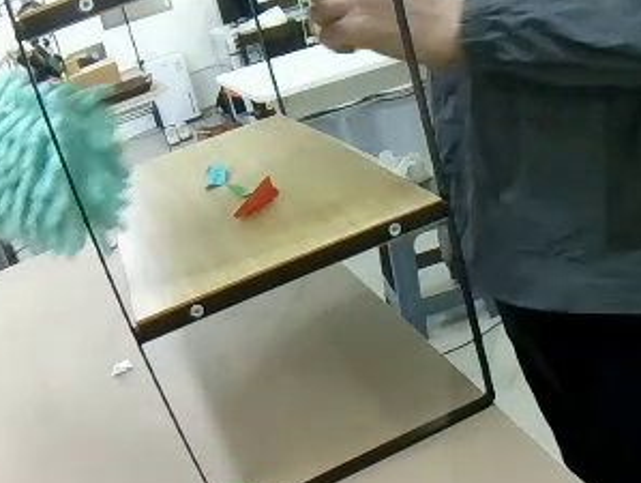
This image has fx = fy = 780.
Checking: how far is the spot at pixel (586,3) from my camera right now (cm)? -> 45.9 cm
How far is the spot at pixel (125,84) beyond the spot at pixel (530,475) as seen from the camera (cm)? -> 208.9 cm
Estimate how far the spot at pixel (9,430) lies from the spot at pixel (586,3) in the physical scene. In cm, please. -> 63.2 cm
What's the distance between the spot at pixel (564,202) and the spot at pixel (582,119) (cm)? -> 7.1 cm
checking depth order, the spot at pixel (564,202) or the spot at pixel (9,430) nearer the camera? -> the spot at pixel (564,202)
